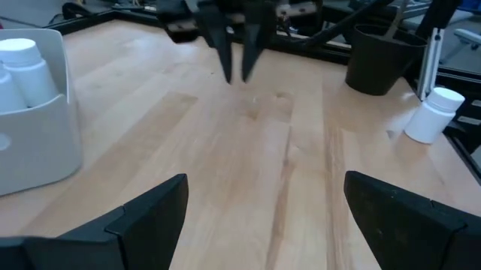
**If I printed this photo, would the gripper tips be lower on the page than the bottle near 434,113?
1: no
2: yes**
2

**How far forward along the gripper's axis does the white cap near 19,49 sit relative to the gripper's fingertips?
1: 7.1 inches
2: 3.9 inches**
1

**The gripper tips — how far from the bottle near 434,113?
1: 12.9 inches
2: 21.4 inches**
1

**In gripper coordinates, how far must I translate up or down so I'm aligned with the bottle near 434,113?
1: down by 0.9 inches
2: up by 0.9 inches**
1

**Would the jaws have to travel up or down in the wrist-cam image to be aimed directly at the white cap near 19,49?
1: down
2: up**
2

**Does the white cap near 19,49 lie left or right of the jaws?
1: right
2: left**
2

